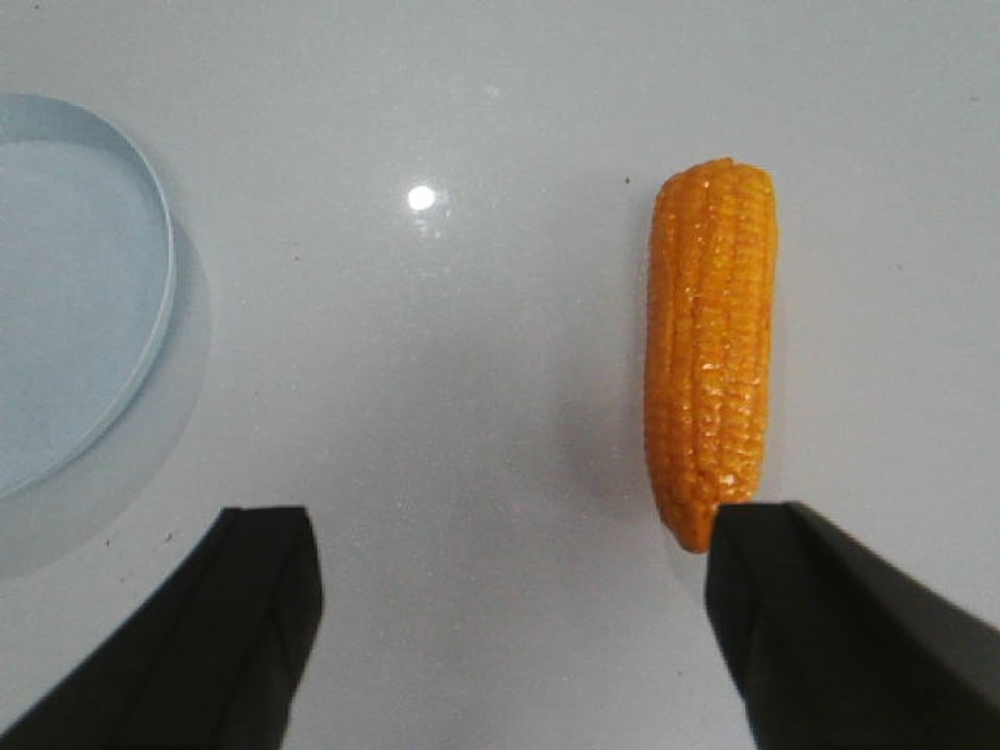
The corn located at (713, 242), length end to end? 134mm
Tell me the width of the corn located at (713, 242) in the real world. 40mm
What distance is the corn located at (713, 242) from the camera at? 260mm
